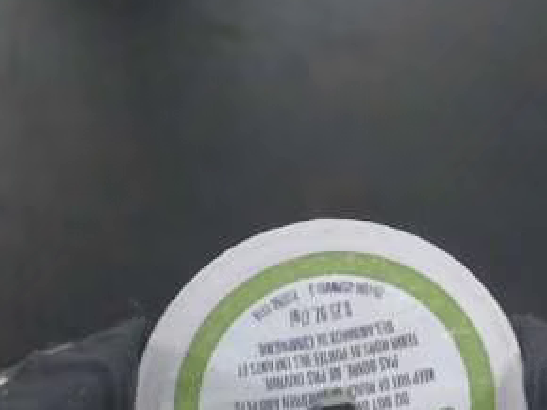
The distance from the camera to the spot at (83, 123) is 38.8 cm.
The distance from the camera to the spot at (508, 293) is 34.4 cm.
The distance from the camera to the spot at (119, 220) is 36.7 cm.
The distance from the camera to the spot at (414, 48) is 39.7 cm.
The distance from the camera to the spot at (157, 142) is 38.2 cm.
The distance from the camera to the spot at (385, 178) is 36.9 cm.
